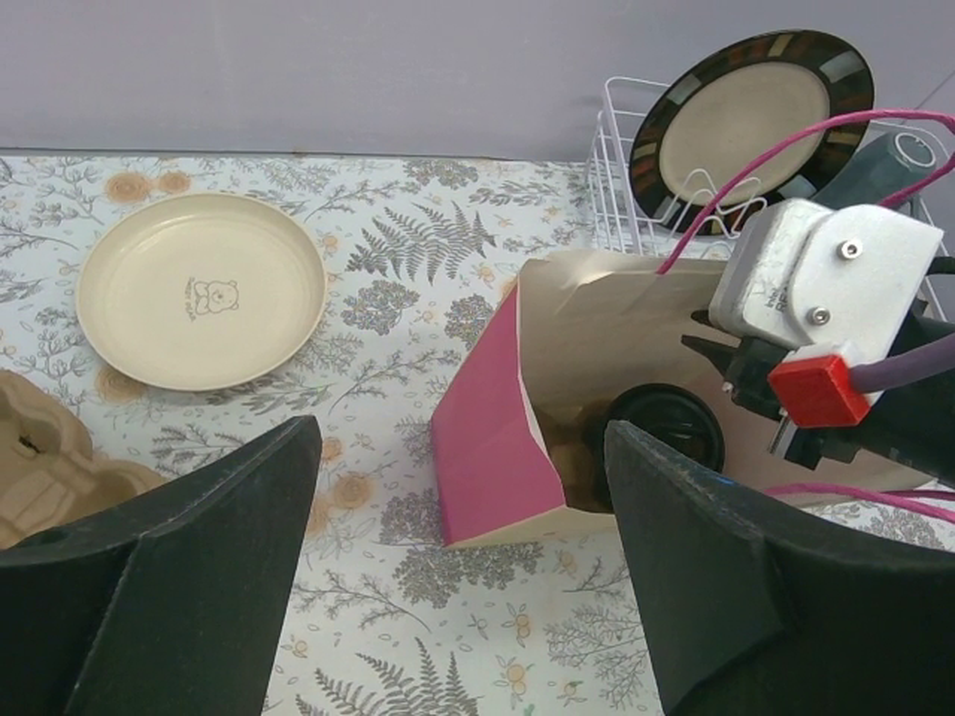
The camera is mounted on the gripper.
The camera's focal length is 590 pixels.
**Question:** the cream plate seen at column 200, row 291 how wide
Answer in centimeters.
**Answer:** Approximately 19.7 cm

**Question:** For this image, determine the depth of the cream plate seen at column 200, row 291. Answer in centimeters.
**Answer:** Approximately 50.9 cm

